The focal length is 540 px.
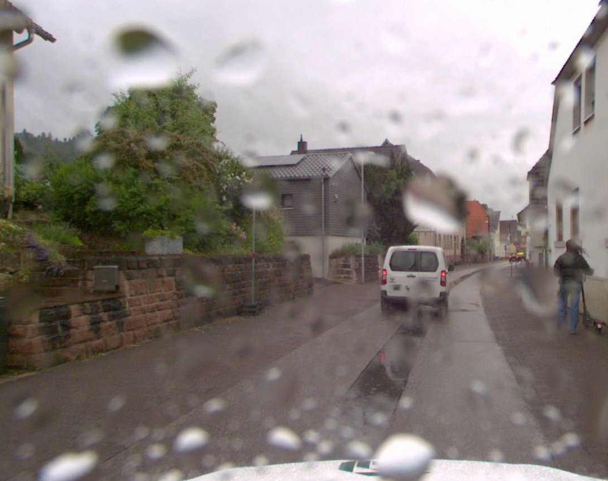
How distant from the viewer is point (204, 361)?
312 inches

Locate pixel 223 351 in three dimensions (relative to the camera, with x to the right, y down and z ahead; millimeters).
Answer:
(-1207, 1716, 8734)

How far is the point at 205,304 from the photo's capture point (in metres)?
11.8

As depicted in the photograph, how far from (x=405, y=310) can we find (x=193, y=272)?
6312 millimetres

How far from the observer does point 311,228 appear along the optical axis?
89.1ft

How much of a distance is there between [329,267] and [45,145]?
1524cm

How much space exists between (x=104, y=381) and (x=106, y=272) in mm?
2587

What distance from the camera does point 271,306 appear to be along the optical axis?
612 inches

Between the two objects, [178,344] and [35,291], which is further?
[35,291]

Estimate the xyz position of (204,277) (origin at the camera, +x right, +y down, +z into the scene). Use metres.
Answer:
(-2.04, 0.78, 11.99)

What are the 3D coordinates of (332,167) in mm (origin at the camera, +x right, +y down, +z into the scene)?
(1587, -3673, 27921)

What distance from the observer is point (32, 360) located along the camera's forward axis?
24.0 feet

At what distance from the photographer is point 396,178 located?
3454 cm

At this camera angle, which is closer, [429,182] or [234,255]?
[234,255]

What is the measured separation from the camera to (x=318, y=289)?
21.9m

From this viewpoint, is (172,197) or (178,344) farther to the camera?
(172,197)

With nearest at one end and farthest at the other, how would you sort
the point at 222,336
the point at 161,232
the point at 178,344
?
the point at 178,344, the point at 222,336, the point at 161,232

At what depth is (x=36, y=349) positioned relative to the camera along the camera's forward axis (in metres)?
7.29

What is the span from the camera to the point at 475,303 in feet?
53.2

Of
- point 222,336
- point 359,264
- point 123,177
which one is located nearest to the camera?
point 222,336

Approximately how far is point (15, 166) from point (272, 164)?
17001 millimetres

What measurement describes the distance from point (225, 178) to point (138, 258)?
17.3 feet

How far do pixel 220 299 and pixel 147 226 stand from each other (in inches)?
89.1
